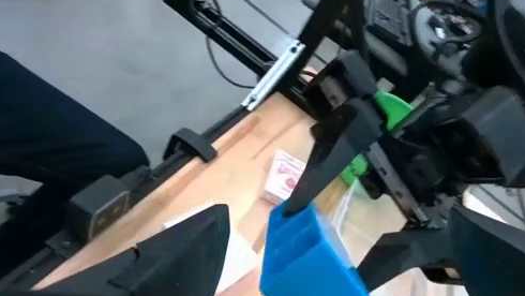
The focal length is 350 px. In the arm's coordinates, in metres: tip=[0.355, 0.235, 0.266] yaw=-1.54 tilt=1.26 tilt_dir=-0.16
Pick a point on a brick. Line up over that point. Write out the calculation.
Brick: pixel (313, 278)
Spot straight below the gripper: (281, 279)
Error right in the picture: about 0.011 m
Error up in the picture: about 0.001 m
Picture right, in the arm's axes = (cos(yaw), sin(yaw)) = (cos(-1.54), sin(-1.54)) = (0.031, -1.000)
Picture up, in the arm's axes = (-sin(yaw), cos(yaw)) = (1.000, 0.031)
Move = error right * picture right + error up * picture up = 0.011 * (0.031, -1.000) + 0.001 * (1.000, 0.031) = (0.001, -0.011) m
New position = tip + move = (0.355, 0.235) + (0.001, -0.011) = (0.356, 0.224) m
Length of the move = sqrt(0.001^2 + (-0.011)^2) = 0.011 m
Lined up to begin with (within 0.02 m)? 0.011 < 0.02, so yes
